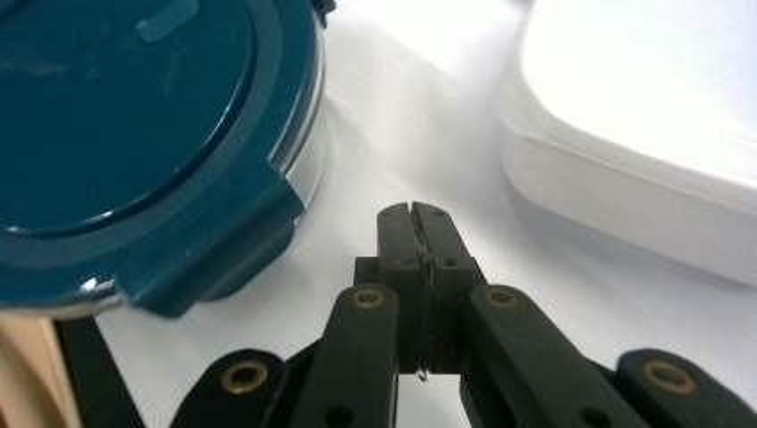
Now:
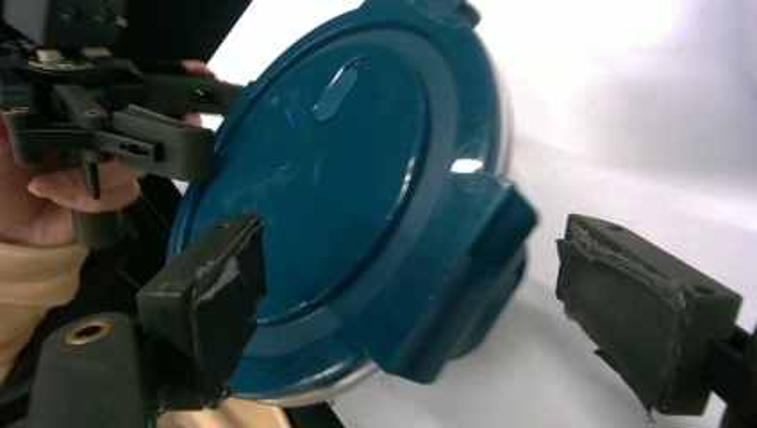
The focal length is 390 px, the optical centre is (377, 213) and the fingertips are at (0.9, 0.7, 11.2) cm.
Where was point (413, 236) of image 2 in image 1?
[194, 193]
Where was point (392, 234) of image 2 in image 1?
[178, 185]
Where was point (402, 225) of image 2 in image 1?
[189, 180]
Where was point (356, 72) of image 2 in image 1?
[198, 3]
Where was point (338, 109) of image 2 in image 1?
[168, 35]
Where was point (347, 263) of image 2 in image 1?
[123, 197]
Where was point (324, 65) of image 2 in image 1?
out of view
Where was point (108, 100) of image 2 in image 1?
out of view
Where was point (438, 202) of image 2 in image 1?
[224, 173]
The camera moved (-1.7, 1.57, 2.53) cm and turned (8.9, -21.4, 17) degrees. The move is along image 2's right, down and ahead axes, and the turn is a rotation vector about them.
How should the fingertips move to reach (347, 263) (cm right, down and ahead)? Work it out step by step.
Match in image 1: (123, 197)
Lens distortion: too large to triangulate
Depth by eye ≈ 10.6 cm
Right of the camera = (x − centre x) × depth / focal length = (347 − 377) × 10.6 / 390 = -0.8 cm
Down from the camera = (y − centre y) × depth / focal length = (263 − 213) × 10.6 / 390 = 1.4 cm
From the fingertips = (right, down, depth) − fingertips = (-0.8, 1.4, 10.6) − (0.9, 0.7, 11.2) = (-1.7, 0.7, -0.6) cm
Is that point where the fingertips would close? yes
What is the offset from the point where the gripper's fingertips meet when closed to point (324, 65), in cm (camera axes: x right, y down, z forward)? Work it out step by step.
Match in image 1: out of view, so can't triangulate
Depth by eye ≈ 15.3 cm
Right of the camera = (x − centre x) × depth / focal length = (324 − 377) × 15.3 / 390 = -2.1 cm
Down from the camera = (y − centre y) × depth / focal length = (65 − 213) × 15.3 / 390 = -5.8 cm
From the fingertips = (right, down, depth) − fingertips = (-2.1, -5.8, 15.3) − (0.9, 0.7, 11.2) = (-3.0, -6.5, 4.1) cm
Is that point where the fingertips would close? no
